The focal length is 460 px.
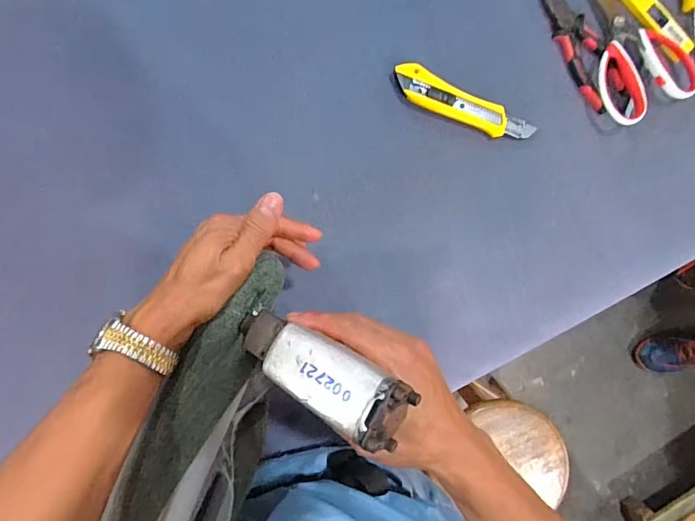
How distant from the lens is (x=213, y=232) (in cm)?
33.4

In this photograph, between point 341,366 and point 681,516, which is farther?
point 681,516

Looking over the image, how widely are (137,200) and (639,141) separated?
59.8cm

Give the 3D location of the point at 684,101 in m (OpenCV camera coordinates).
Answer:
(0.403, -0.191, 0.546)

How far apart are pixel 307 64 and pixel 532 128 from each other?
267 mm

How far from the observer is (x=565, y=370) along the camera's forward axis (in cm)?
135.7

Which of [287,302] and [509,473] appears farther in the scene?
[287,302]

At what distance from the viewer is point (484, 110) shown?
0.516 m

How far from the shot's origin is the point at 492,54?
1.745 ft

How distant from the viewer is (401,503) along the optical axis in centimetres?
38.5

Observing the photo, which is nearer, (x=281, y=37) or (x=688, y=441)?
(x=281, y=37)

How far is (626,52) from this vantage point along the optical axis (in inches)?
20.80

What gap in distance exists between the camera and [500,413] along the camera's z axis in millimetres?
881

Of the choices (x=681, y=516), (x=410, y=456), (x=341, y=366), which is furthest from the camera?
(x=681, y=516)

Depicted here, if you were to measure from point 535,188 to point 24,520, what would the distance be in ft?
1.794

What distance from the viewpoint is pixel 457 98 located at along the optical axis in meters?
0.510

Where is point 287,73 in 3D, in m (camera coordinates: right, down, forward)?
(-0.066, -0.204, 0.497)

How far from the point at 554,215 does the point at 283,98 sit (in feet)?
1.147

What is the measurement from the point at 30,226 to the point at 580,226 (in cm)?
63.4

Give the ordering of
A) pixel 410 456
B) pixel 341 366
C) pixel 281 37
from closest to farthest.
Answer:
1. pixel 341 366
2. pixel 410 456
3. pixel 281 37

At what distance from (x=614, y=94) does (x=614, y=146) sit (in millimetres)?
62

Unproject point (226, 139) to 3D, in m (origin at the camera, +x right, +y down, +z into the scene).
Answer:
(-0.137, -0.137, 0.517)

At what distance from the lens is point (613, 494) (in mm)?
1402
